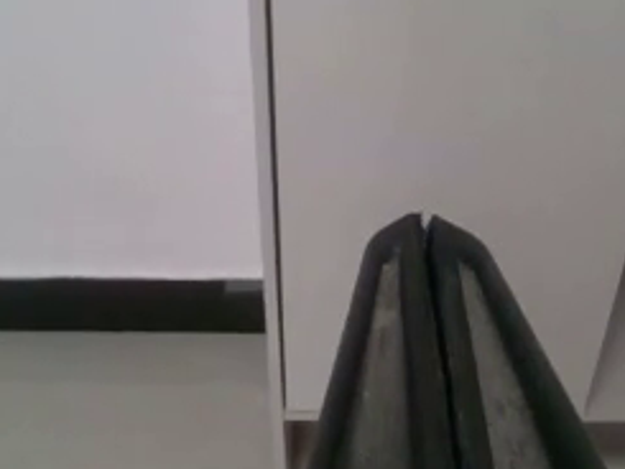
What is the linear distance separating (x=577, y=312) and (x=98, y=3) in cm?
39.1

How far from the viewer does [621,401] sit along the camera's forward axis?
21.75 inches

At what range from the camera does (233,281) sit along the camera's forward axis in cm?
71.8

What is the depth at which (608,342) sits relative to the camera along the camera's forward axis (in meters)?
0.598

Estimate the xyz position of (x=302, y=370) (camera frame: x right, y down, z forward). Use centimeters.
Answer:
(-0.6, 8.5, 50.7)

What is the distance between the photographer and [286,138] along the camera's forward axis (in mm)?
417

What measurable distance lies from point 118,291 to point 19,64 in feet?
0.672

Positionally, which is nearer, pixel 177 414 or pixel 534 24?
pixel 534 24

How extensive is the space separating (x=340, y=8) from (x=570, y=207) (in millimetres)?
164

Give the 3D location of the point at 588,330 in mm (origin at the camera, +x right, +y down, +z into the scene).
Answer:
(167, 58, 489)

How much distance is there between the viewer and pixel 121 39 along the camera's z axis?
2.011ft

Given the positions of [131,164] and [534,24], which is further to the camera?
[131,164]

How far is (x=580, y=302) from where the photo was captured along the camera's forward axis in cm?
47.6

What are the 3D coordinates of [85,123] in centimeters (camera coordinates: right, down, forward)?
(-17.3, -8.4, 64.8)

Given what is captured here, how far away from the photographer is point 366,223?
446mm

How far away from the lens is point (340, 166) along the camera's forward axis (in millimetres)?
426

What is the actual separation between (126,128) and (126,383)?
21.2 centimetres

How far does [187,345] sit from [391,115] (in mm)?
377

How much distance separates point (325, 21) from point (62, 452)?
16.80 inches

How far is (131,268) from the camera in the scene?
0.714 m
